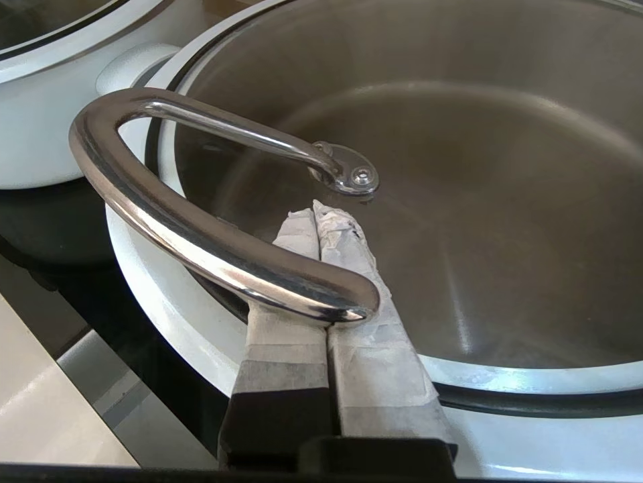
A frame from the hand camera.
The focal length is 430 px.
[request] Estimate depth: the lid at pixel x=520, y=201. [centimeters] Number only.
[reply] 29
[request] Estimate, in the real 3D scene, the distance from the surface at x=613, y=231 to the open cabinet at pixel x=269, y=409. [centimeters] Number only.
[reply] Not in this picture.
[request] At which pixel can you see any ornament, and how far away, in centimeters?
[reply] Ornament not visible.
